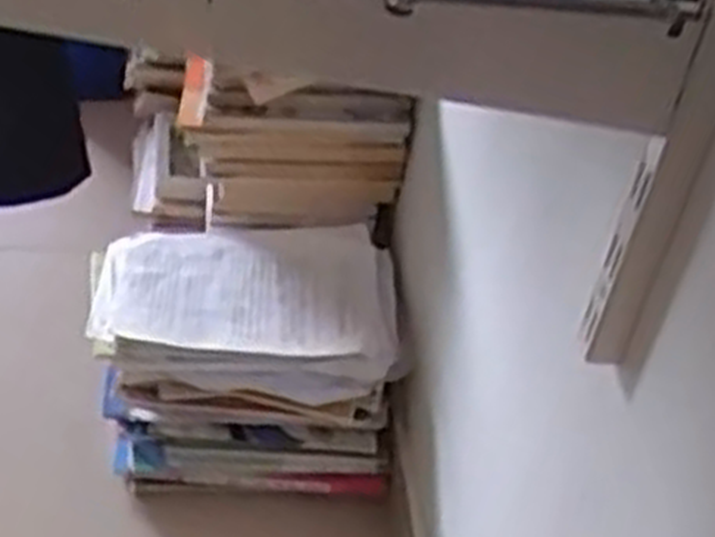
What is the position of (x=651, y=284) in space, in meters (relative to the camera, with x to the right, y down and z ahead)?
(0.164, 0.010, 0.664)

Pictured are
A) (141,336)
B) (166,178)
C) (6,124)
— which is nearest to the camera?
(6,124)

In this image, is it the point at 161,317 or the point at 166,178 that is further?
the point at 166,178

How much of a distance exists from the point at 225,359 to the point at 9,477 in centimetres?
29.6

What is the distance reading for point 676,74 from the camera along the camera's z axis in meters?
0.570

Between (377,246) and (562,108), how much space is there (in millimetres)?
838

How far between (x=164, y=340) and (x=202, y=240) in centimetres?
21.6

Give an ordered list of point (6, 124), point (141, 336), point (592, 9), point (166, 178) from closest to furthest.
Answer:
point (592, 9) < point (6, 124) < point (141, 336) < point (166, 178)

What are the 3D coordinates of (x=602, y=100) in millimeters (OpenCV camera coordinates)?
(120, -83, 586)

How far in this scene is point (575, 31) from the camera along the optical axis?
56.2cm

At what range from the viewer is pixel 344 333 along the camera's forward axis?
128.5cm

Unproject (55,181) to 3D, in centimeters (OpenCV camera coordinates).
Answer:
(-27.8, -8.0, 103.7)

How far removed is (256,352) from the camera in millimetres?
1221

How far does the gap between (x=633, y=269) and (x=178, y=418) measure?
2.335 ft

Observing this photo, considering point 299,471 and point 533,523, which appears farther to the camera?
point 299,471

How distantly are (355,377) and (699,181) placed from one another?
66.0 cm

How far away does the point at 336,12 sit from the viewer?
0.548 m

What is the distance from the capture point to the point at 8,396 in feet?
4.422

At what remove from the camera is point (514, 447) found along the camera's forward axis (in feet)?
3.424

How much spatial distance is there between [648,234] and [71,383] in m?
0.887

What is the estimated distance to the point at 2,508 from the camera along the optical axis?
4.089ft

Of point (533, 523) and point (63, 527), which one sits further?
point (63, 527)

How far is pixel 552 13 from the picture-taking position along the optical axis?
1.824 ft
